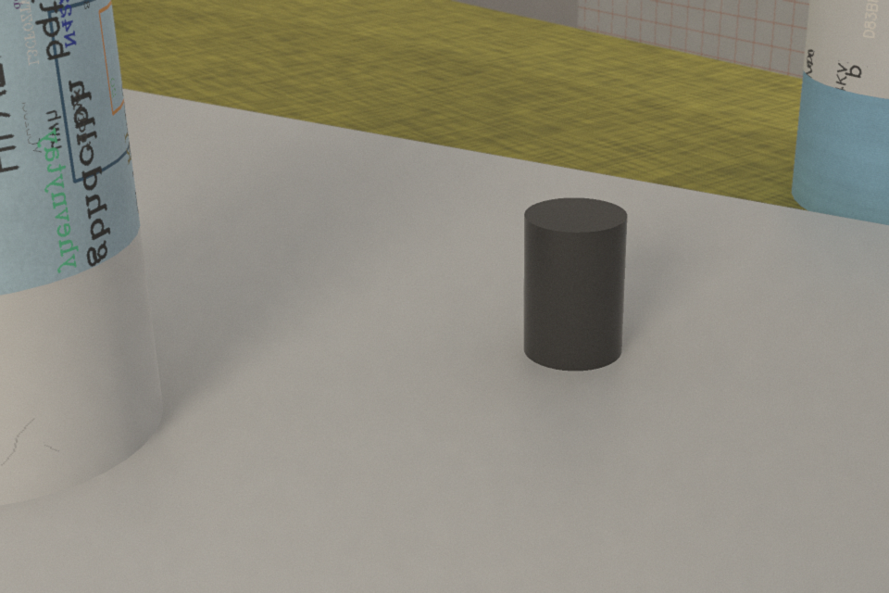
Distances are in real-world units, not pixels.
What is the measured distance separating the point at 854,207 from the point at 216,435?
0.692ft

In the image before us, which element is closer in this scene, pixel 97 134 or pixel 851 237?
pixel 97 134

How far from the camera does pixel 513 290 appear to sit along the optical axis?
0.302 m

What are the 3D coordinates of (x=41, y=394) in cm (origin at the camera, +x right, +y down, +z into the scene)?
(-7.1, 1.7, 21.3)

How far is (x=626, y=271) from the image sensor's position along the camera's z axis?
31.2 centimetres

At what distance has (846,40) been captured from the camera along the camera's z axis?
0.345m

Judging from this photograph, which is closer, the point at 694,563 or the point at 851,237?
the point at 694,563

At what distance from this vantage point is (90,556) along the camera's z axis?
0.203 metres

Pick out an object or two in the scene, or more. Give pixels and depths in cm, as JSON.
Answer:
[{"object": "cylinder", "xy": [574, 283], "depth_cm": 25.2}]

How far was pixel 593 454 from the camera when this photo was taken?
22.9cm

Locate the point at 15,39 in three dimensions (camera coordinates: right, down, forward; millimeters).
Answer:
(-68, -41, 192)

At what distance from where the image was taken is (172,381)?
0.260 m

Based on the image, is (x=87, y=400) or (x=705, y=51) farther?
(x=705, y=51)

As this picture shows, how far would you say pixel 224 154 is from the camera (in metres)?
0.415

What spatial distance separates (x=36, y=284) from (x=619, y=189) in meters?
0.209

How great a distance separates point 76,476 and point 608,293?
11.3cm

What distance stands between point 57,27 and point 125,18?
0.527m

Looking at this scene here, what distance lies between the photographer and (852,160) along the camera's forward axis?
1.159 ft
